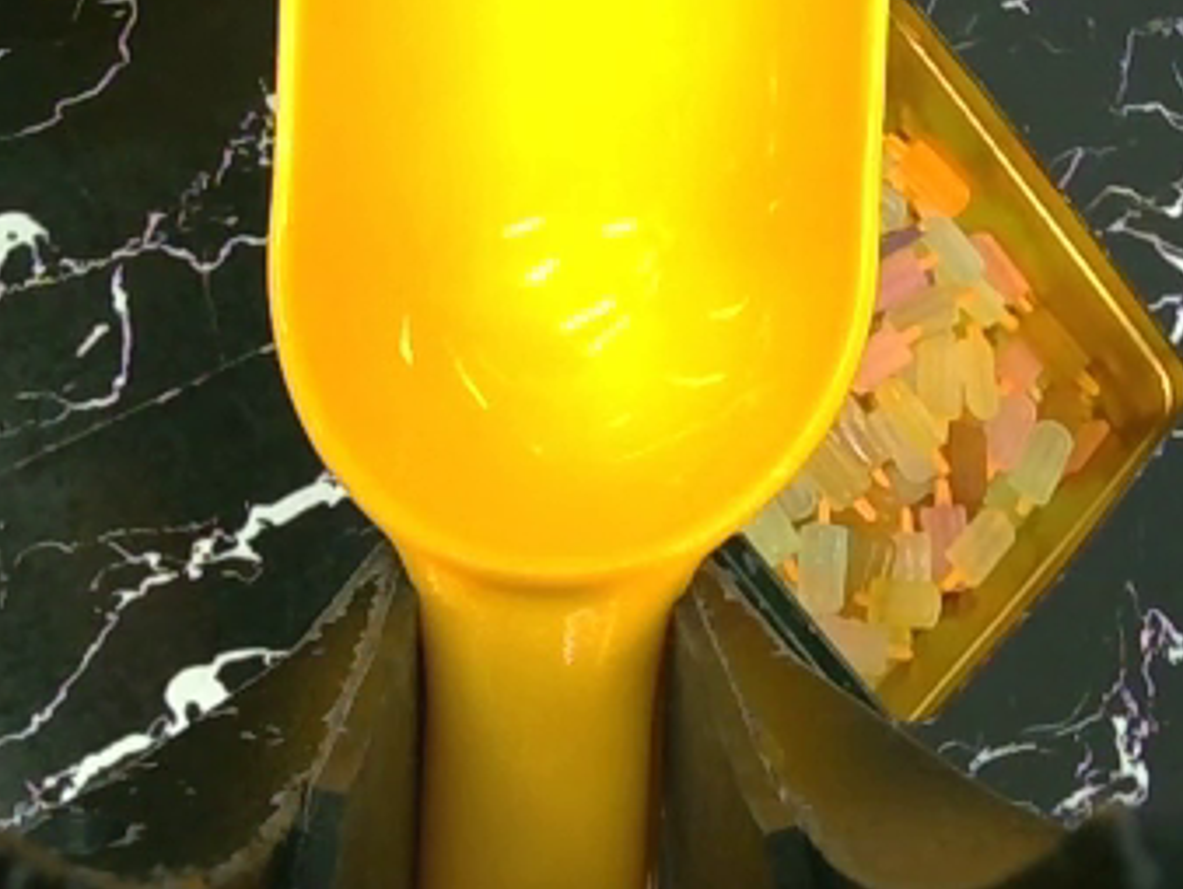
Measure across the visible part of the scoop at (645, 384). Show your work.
True size ≈ 5.0 cm
Endpoints: (285, 368), (841, 394)
Size in the image = √((841 − 285)² + (394 − 368)²) = 557 px
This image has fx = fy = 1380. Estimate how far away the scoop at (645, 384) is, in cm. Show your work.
Distance from the camera = focal length × true size / size in the image = 1380 × 5.0 / 557 = 12.4 cm
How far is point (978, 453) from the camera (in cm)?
44.9
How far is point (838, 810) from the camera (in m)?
0.08
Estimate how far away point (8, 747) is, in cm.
33.4
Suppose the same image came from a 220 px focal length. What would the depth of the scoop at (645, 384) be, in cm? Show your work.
Distance from the camera = focal length × true size / size in the image = 220 × 5.0 / 557 = 2.0 cm
